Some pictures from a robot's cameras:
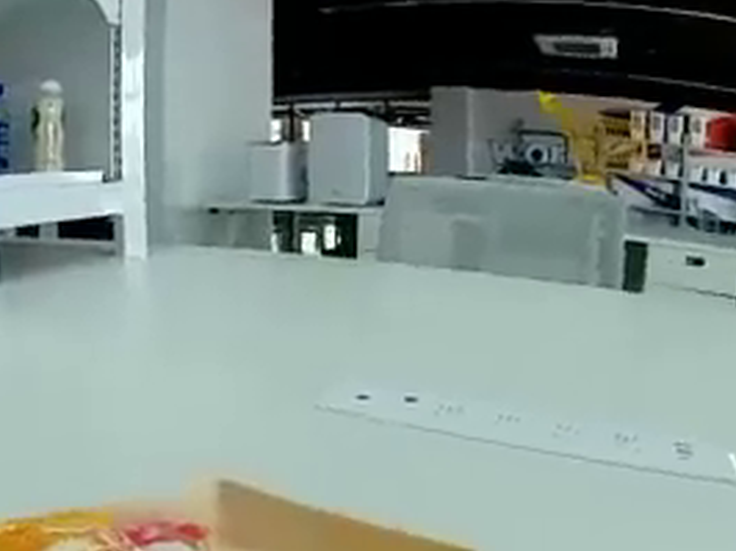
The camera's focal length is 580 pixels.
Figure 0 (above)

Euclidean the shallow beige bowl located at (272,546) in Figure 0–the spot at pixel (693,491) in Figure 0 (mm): 248
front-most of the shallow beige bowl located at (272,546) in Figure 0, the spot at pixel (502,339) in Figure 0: shallow beige bowl located at (272,546) in Figure 0
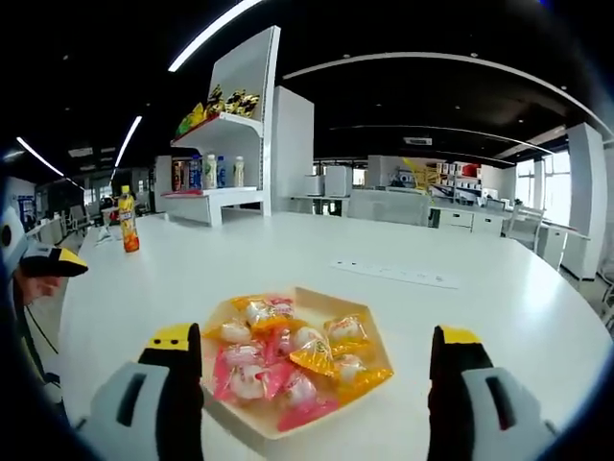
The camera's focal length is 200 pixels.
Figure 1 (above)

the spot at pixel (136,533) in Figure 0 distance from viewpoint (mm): 188
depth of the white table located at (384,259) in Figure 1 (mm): 482
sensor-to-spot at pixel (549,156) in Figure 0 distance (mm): 7062
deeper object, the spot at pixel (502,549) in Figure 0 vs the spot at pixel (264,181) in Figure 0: spot at pixel (264,181) in Figure 0
